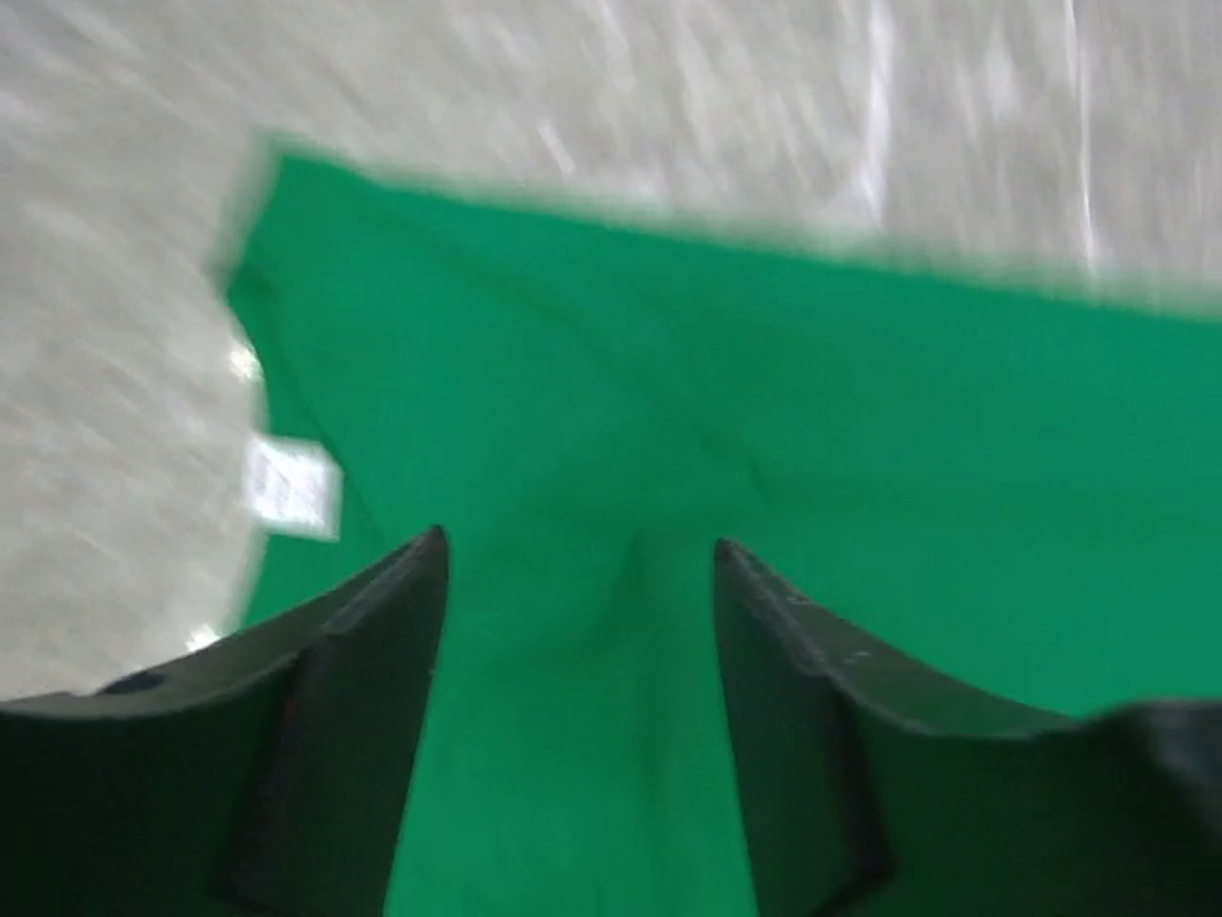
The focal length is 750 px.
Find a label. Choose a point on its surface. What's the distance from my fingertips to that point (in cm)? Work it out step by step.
Where the fingertips would meet: pixel (578, 552), depth ≈ 14.9 cm
Label: pixel (294, 482), depth ≈ 30.5 cm
Ahead = object depth - fingertip depth = 30.5 - 14.9 = 15.6 cm
Right of the fingertips ≈ -12.2 cm
Down from the fingertips ≈ -1.0 cm
Straight-line distance = sqrt(ahead^2 + right^2 + down^2) = sqrt(15.6^2 + (-12.2)^2 + (-1.0)^2) = 19.8 cm
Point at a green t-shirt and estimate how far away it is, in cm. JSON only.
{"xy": [974, 467], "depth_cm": 34.7}
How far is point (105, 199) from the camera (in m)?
0.295
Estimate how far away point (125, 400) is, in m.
0.296
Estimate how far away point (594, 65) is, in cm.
32.6
